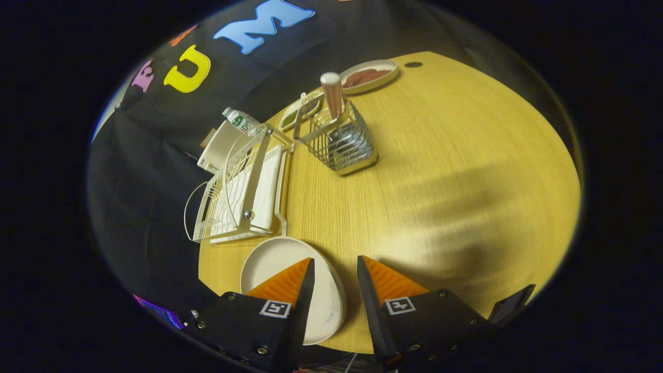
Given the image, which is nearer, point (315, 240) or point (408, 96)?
point (315, 240)

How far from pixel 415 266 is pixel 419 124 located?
216 mm

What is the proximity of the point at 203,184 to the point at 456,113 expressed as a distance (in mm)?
1268

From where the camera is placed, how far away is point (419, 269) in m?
0.13

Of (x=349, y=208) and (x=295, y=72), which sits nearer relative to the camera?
(x=349, y=208)

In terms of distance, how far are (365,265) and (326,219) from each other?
4.31 inches

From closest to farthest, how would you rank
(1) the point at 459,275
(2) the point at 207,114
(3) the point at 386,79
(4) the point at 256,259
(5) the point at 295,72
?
1. (1) the point at 459,275
2. (4) the point at 256,259
3. (3) the point at 386,79
4. (5) the point at 295,72
5. (2) the point at 207,114

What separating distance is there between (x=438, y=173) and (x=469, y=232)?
0.08 metres

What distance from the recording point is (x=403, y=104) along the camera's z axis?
0.25 metres

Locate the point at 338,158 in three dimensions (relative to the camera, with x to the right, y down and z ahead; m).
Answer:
(0.003, -0.052, 0.220)

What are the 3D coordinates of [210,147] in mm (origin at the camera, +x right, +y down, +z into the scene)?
(-401, -166, 414)

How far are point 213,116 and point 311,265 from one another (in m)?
0.94

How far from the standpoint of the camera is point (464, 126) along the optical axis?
0.16 metres

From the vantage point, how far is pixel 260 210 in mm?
317

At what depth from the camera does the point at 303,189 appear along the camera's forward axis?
28.0 centimetres

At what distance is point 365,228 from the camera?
184mm

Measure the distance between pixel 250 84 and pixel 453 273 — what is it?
0.88 meters

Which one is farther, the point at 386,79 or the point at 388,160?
the point at 386,79

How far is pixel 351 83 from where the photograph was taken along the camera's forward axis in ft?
1.18

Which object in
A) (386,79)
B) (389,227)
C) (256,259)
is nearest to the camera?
(389,227)

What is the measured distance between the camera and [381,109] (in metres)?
0.28

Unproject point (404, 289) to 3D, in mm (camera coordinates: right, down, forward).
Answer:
(42, 68, 82)

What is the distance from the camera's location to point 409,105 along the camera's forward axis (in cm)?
24.1
